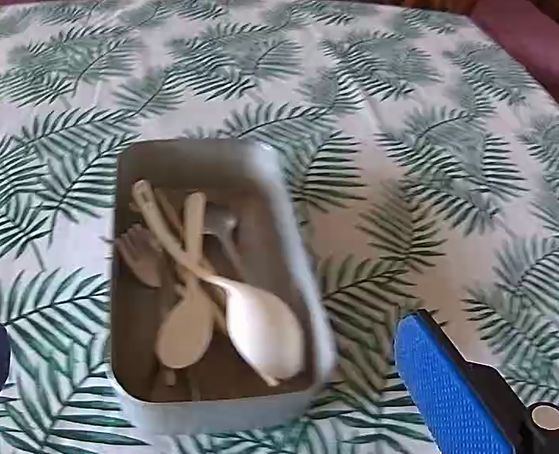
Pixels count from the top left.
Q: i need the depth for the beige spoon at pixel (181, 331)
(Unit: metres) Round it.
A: 0.28 metres.
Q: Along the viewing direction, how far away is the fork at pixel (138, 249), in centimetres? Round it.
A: 33 centimetres.
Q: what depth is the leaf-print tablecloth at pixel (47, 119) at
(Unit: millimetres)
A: 439 millimetres.
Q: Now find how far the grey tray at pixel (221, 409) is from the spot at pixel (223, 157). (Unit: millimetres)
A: 207 millimetres.
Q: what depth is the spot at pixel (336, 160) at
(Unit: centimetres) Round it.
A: 46 centimetres.
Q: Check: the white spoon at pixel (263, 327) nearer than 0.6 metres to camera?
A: Yes.
